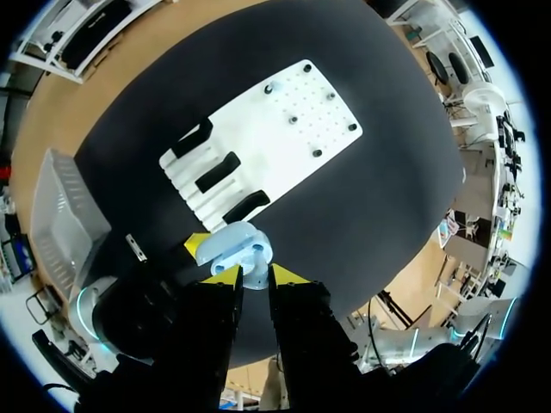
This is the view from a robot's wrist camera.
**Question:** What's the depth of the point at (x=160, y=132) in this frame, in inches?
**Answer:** Estimated at 9.5 in.

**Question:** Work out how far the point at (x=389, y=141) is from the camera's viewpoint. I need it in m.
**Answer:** Around 0.270 m.

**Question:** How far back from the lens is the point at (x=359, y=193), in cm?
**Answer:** It's about 28.0 cm away.

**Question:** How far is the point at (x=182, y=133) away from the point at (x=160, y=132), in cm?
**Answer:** Roughly 4.0 cm.

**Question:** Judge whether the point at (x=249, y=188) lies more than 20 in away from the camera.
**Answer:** nope

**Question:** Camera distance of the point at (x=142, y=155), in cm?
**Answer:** About 24.4 cm from the camera.

